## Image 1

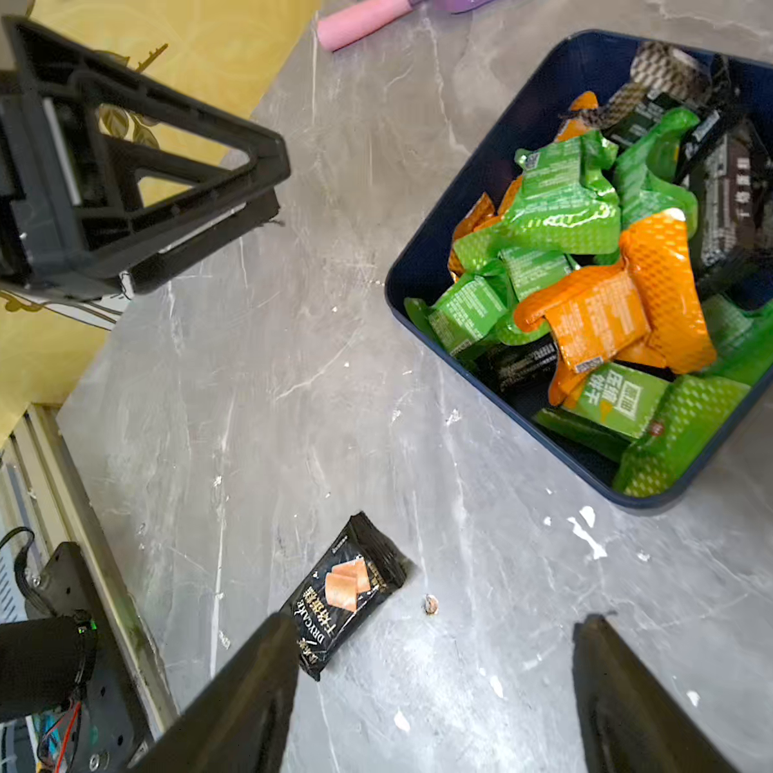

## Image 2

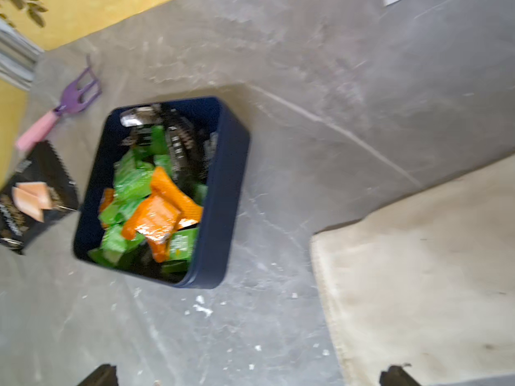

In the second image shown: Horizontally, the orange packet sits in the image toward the left.
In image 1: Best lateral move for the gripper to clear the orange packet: left.
